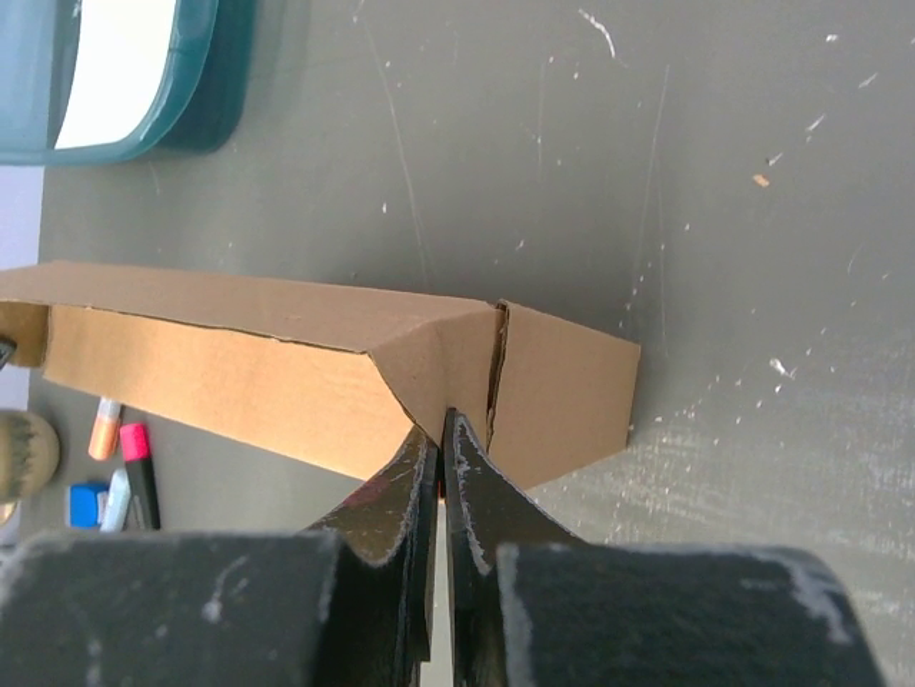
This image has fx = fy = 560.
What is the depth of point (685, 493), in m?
0.301
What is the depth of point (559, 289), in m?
0.339
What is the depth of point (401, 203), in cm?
40.0
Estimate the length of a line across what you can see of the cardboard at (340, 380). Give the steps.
Real span ≈ 31.6 cm
Opposite edges: (18, 347), (630, 410)
Apparent span = sqrt((630 - 18)^2 + (410 - 347)^2) = 615 px
